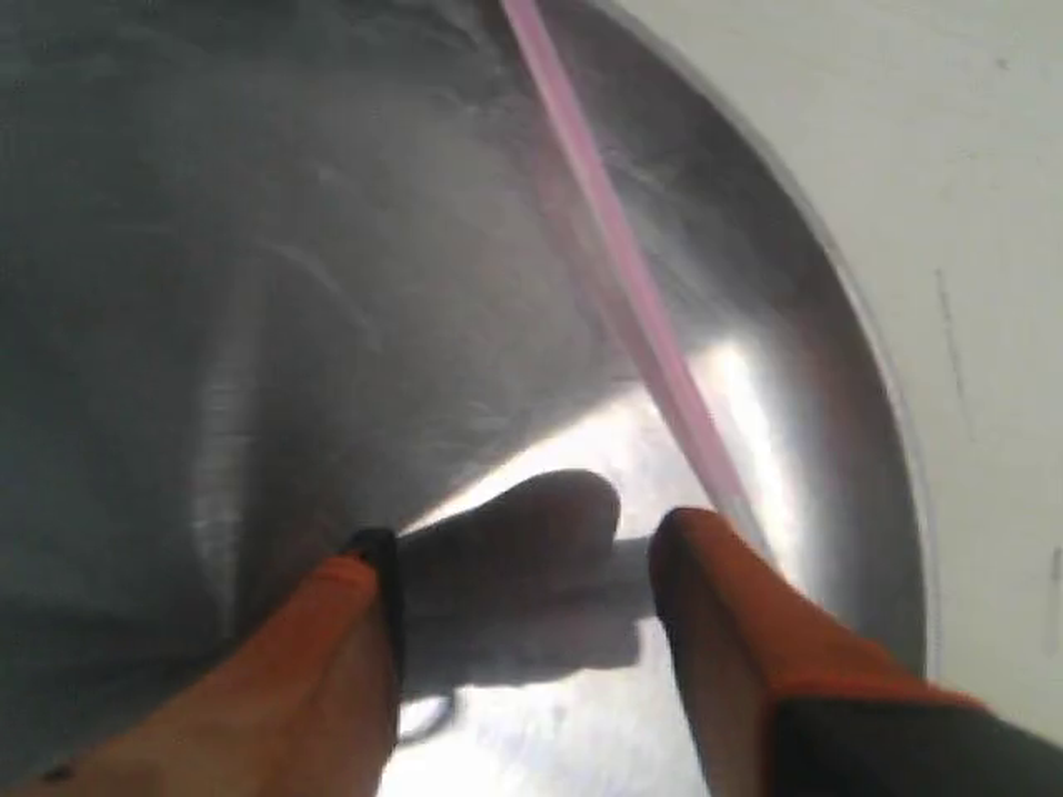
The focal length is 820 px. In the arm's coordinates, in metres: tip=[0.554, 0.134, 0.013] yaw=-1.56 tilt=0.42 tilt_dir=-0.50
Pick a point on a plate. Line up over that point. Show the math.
Plate: pixel (249, 249)
Where the gripper would land: (487, 538)
Offset right in the image: about -0.042 m
Offset up in the image: about 0.051 m
Image right, in the arm's axes = (cos(yaw), sin(yaw)) = (cos(-1.56), sin(-1.56)) = (0.011, -1.000)
Image up, in the arm's axes = (-sin(yaw), cos(yaw)) = (1.000, 0.011)
Move = offset right * image right + offset up * image up = -0.042 * (0.011, -1.000) + 0.051 * (1.000, 0.011) = (0.051, 0.043) m
New position = tip + move = (0.554, 0.134) + (0.051, 0.043) = (0.605, 0.177) m
Distance to move = sqrt(0.051^2 + 0.043^2) = 0.067 m
Already lined up (within 0.02 m)? 0.067 >= 0.02, so no
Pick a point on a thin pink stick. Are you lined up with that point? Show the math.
Thin pink stick: pixel (607, 233)
Where the gripper would land: (487, 538)
Offset right in the image: about 0.024 m
Offset up in the image: about 0.059 m
Image right, in the arm's axes = (cos(yaw), sin(yaw)) = (cos(-1.56), sin(-1.56)) = (0.011, -1.000)
Image up, in the arm's axes = (-sin(yaw), cos(yaw)) = (1.000, 0.011)
Move = offset right * image right + offset up * image up = 0.024 * (0.011, -1.000) + 0.059 * (1.000, 0.011) = (0.059, -0.023) m
New position = tip + move = (0.554, 0.134) + (0.059, -0.023) = (0.613, 0.111) m
Distance to move = sqrt(0.059^2 + (-0.023)^2) = 0.063 m
Lined up (within 0.02 m)? 0.063 >= 0.02, so no
